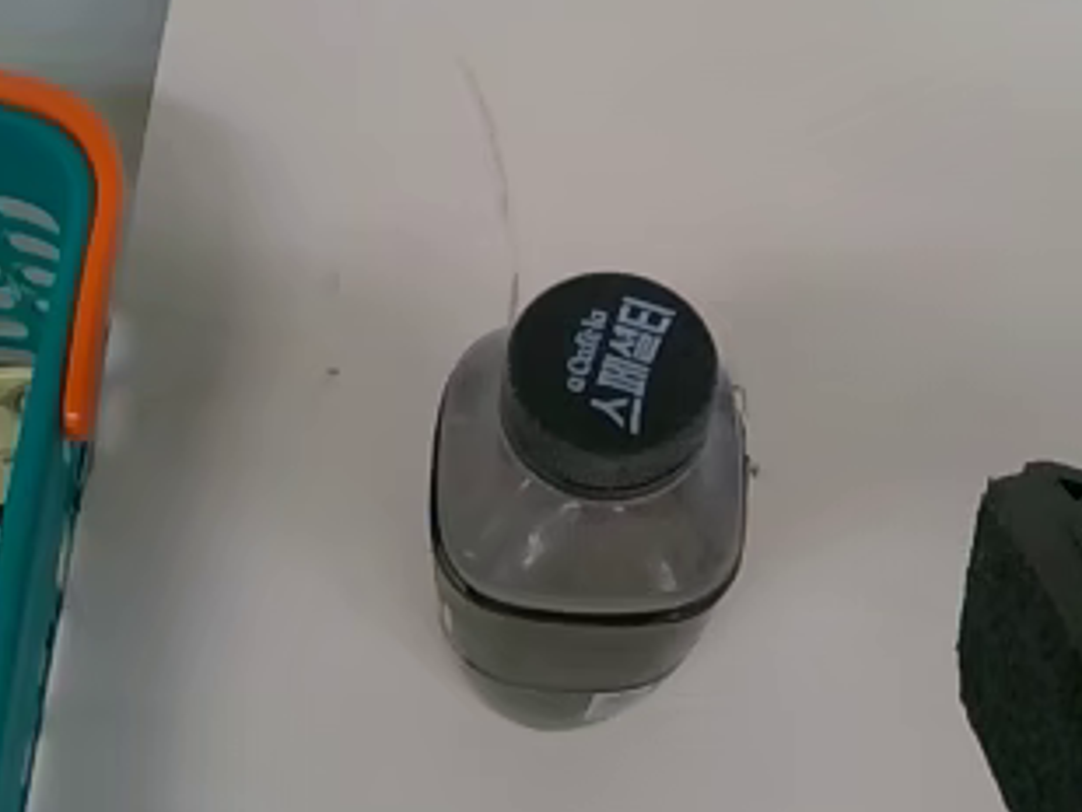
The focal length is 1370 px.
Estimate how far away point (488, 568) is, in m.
0.269
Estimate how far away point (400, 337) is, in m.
0.433
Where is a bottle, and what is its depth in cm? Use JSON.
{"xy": [590, 467], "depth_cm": 24.2}
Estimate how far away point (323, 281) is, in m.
0.440
